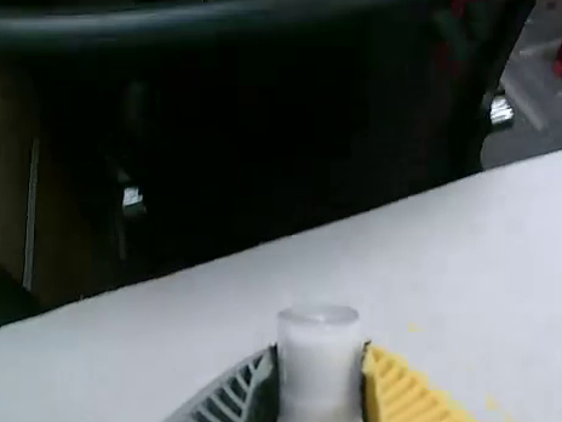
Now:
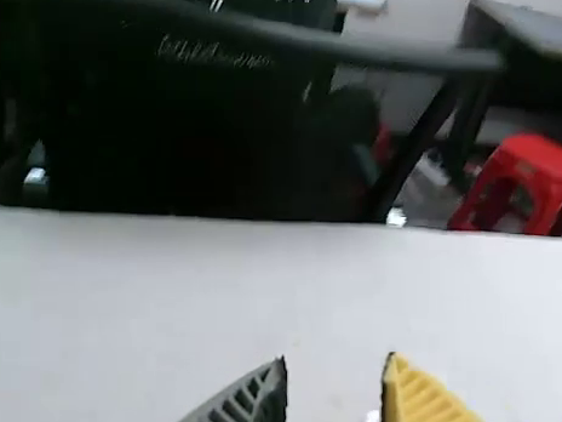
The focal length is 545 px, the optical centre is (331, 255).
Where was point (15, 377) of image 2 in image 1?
out of view
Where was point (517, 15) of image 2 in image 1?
out of view
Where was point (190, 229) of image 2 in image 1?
[285, 251]
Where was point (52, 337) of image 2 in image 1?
out of view
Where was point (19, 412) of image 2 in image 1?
out of view
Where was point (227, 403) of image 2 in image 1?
on the gripper
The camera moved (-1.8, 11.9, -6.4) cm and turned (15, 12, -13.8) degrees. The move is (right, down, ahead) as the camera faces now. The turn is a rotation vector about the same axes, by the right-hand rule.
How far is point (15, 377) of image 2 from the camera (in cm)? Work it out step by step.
Match in image 1: out of view, so can't triangulate
Estimated depth ≈ 34.9 cm
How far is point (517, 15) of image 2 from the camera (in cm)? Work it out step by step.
Match in image 1: out of view, so can't triangulate
Estimated depth ≈ 187.5 cm
